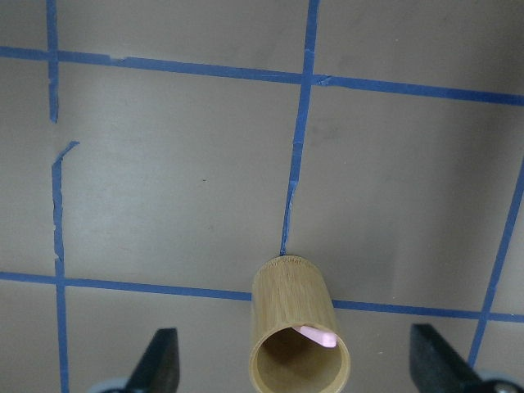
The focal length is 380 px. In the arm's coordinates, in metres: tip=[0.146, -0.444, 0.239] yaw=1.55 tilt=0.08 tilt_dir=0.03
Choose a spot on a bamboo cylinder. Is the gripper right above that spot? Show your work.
Bamboo cylinder: at (288, 363)
Going straight down, the gripper lands at: (274, 206)
Offset right in the image ≈ 0.010 m
Offset up in the image ≈ -0.135 m
Image right, in the arm's axes = (cos(yaw), sin(yaw)) = (cos(1.55), sin(1.55)) = (0.021, 1.000)
Image up, in the arm's axes = (-sin(yaw), cos(yaw)) = (-1.000, 0.021)
Move = offset right × image right + offset up × image up = 0.010 × (0.021, 1.000) + (-0.135) × (-1.000, 0.021) = (0.135, 0.007) m
Target = tip + move = (0.146, -0.444) + (0.135, 0.007) = (0.281, -0.437) m
Distance to move = √(0.135² + 0.007²) = 0.135 m
Lined up (within 0.02 m)? 0.135 ≥ 0.02, so no
